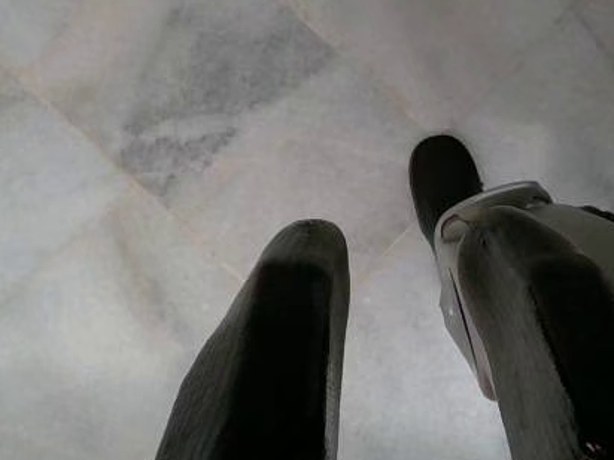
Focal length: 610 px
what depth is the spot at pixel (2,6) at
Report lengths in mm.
Looks like 688 mm.

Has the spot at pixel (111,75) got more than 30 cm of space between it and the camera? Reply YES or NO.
YES.

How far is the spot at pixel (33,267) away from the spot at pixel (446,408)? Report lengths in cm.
Estimated: 49.4 cm.

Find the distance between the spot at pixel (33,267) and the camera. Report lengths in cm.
Maybe 72.4 cm.

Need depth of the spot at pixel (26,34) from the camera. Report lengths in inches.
It's 27.0 in away.

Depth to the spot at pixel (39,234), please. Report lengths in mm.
It's about 717 mm away.

